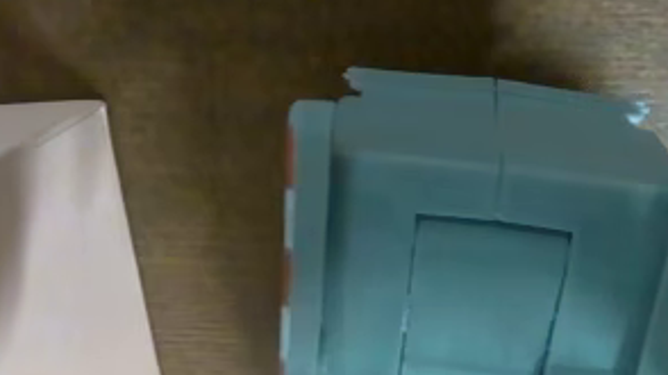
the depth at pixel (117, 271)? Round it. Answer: Pixel (117, 271) lies at roughly 0.16 meters from the camera.
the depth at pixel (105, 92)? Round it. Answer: Pixel (105, 92) lies at roughly 0.15 meters from the camera.
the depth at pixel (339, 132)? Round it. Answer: Pixel (339, 132) lies at roughly 0.08 meters from the camera.
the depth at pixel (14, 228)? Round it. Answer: Pixel (14, 228) lies at roughly 0.13 meters from the camera.
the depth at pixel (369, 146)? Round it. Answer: Pixel (369, 146) lies at roughly 0.08 meters from the camera.
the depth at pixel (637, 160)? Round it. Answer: Pixel (637, 160) lies at roughly 0.08 meters from the camera.
